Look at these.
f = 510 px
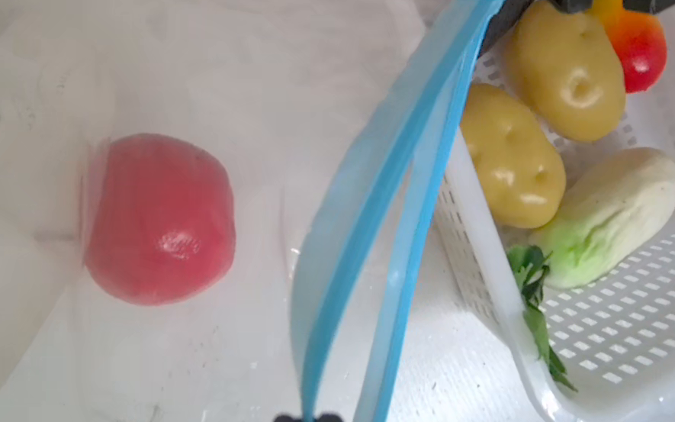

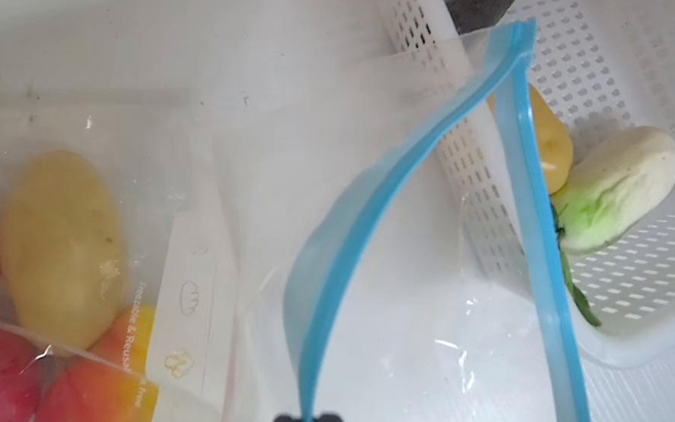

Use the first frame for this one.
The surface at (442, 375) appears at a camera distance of 34 cm.
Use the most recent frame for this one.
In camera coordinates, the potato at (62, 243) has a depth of 23 cm.
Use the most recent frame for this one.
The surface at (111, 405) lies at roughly 24 cm from the camera.
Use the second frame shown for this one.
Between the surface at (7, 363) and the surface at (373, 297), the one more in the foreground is the surface at (7, 363).
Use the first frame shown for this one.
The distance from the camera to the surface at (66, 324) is 27 cm.
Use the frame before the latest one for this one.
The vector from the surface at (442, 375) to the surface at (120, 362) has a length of 19 cm.
